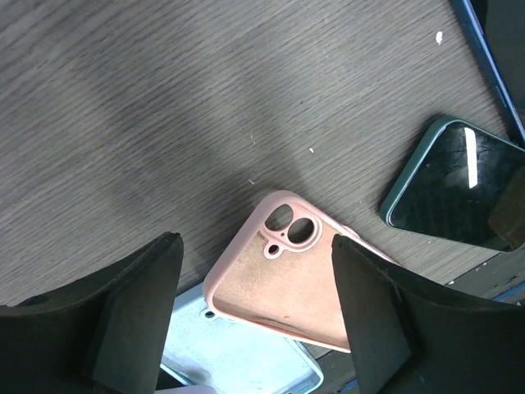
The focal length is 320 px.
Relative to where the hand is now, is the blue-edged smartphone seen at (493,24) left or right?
right

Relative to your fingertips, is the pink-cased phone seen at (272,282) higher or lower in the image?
lower

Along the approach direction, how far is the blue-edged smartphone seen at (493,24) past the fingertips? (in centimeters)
8.0

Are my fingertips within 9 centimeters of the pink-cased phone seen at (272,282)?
yes

